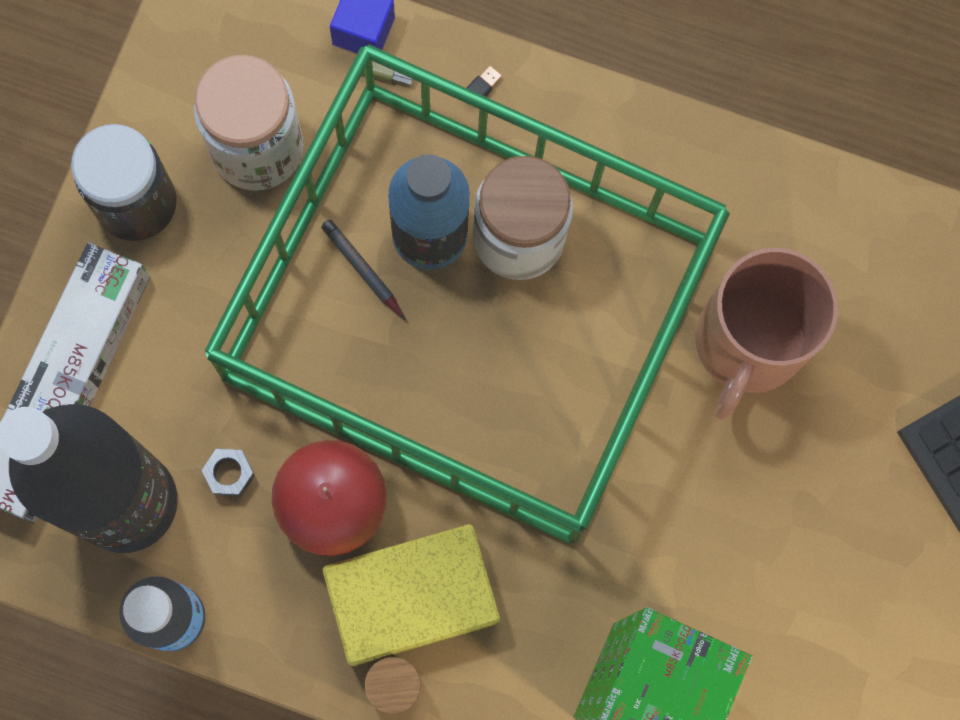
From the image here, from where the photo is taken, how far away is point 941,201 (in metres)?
1.268

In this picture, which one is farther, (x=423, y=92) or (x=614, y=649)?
(x=423, y=92)

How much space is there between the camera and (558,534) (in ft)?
3.926

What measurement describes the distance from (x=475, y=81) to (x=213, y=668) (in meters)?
0.483

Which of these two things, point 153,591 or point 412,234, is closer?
point 153,591

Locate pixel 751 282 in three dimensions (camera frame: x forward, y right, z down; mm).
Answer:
(1233, 203, -58)

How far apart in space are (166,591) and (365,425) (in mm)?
174

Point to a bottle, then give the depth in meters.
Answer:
[88,476], 0.987 meters

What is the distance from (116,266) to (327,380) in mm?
175

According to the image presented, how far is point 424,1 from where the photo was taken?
7.281ft

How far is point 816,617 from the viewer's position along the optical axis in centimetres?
120.0

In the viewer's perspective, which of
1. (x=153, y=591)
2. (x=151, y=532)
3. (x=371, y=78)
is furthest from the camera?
(x=371, y=78)

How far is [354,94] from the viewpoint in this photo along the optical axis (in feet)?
4.182

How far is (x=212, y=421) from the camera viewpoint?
1219mm

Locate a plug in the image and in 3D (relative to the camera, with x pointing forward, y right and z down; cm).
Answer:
[485, 82], at (126.9, 0.4, -21.4)

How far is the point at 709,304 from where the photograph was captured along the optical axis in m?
1.184

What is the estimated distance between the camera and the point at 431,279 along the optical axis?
1245mm

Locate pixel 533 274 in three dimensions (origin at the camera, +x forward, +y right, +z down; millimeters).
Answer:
(1231, 40, -64)

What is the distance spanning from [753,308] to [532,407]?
0.602 feet
